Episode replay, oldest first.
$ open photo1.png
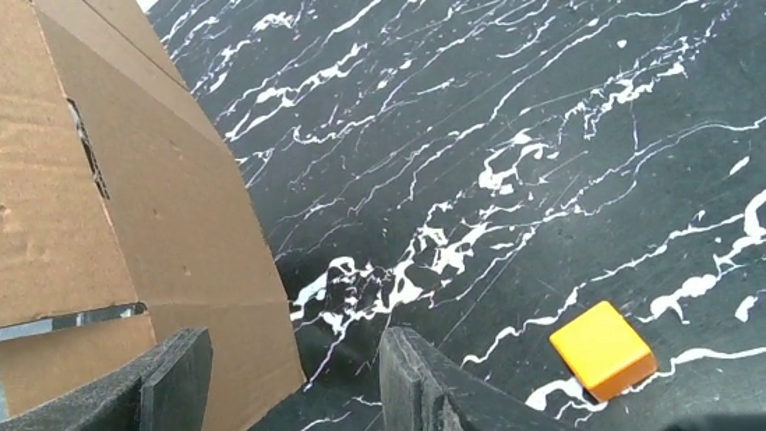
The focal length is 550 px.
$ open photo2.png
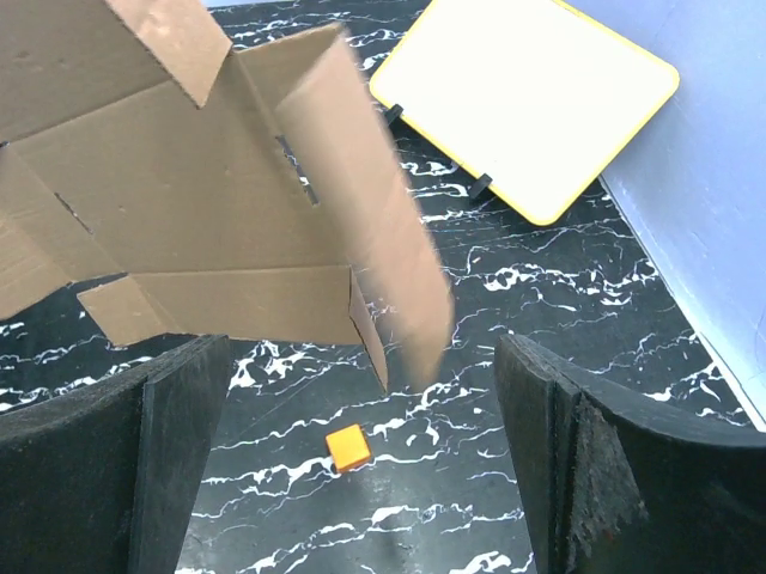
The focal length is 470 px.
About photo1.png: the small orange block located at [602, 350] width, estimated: 29 millimeters.
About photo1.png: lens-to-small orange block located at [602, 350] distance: 226 millimeters.
